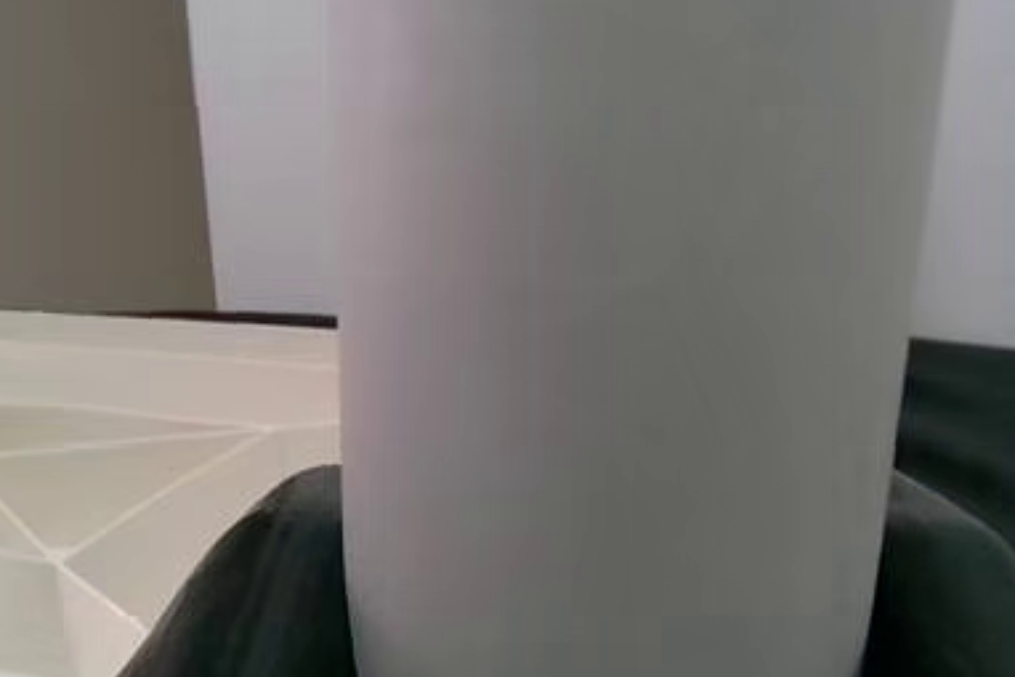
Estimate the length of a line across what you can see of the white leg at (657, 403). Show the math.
True size ≈ 3.3 cm
Endpoints: (344, 403), (896, 403)
Apparent size = 896 - 344 = 552 px
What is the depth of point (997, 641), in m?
0.06
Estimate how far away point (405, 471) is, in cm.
6.3
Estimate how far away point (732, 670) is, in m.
0.06
